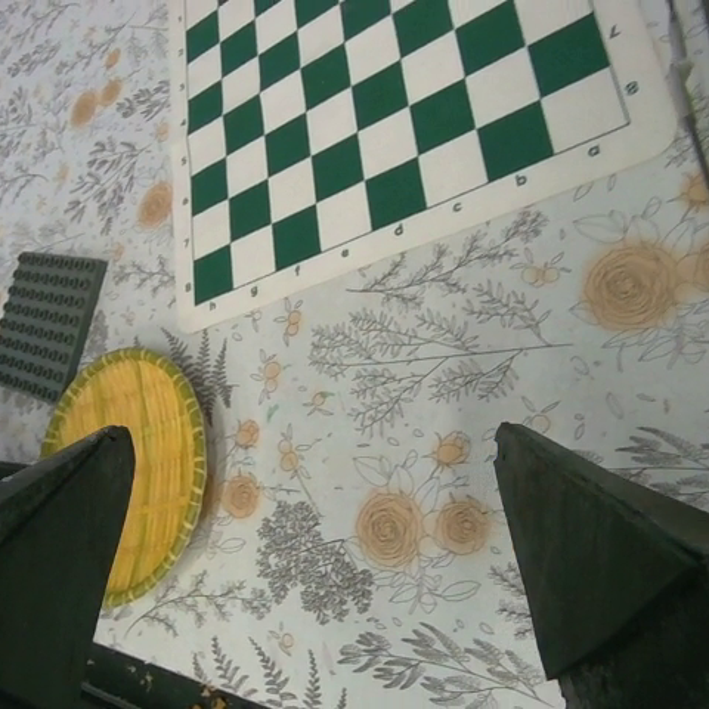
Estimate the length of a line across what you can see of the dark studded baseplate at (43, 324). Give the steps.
True size ≈ 12.3 cm
Edges: (24, 391), (64, 255)
Apparent size = sqrt((64 - 24)^2 + (391 - 255)^2) = 142 px
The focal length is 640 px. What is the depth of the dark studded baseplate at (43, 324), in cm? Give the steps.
Distance from the camera = focal length * true size / apparent size = 640 * 12.3 / 142 = 55.4 cm
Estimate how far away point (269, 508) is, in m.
0.390
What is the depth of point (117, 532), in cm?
14.0
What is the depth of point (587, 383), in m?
0.301
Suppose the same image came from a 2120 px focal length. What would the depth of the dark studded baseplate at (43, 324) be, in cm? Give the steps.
Distance from the camera = focal length * true size / apparent size = 2120 * 12.3 / 142 = 183.6 cm
